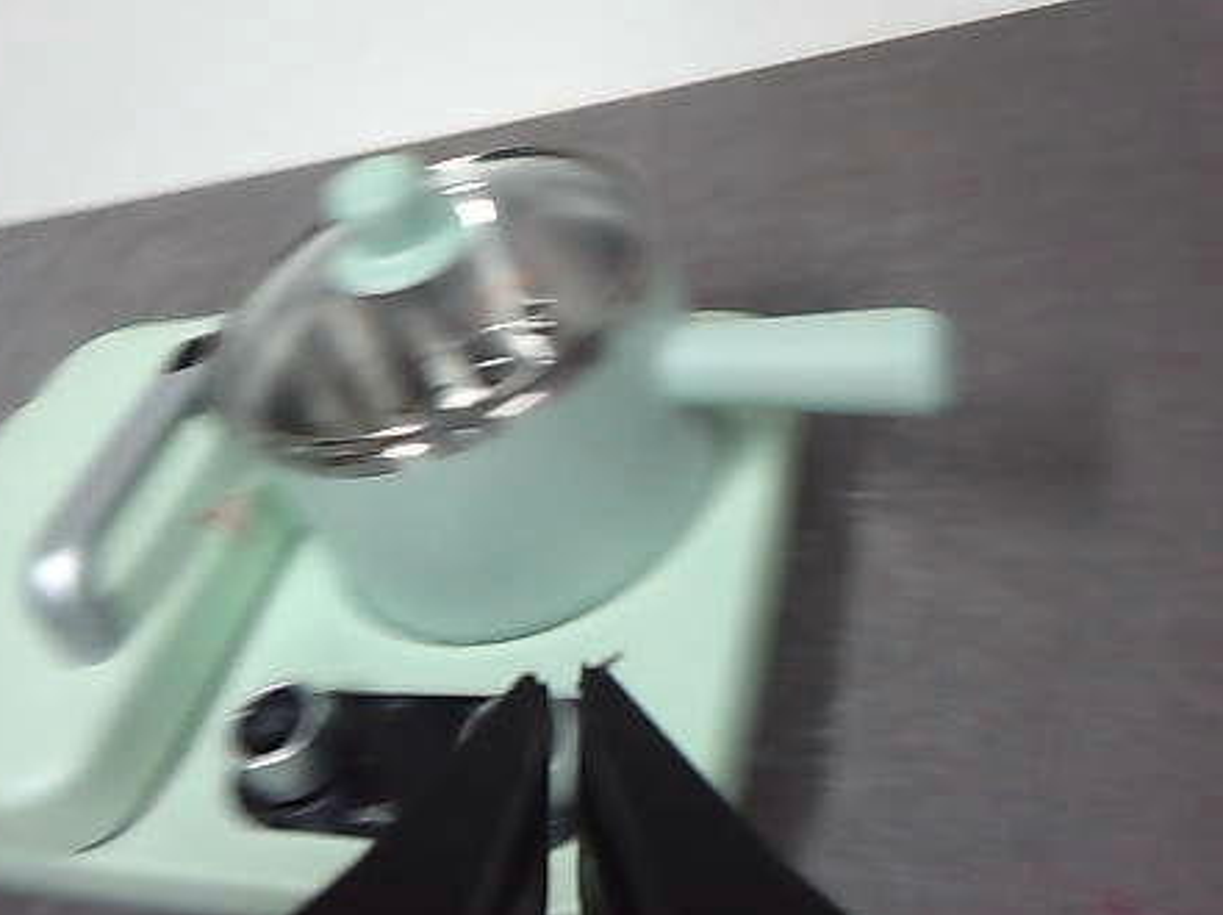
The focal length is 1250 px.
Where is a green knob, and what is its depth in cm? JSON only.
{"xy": [403, 225], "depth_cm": 38.9}
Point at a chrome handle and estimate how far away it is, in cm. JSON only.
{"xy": [65, 586], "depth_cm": 40.2}
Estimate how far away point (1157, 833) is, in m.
0.342
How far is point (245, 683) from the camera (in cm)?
42.9
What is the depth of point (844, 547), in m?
0.456
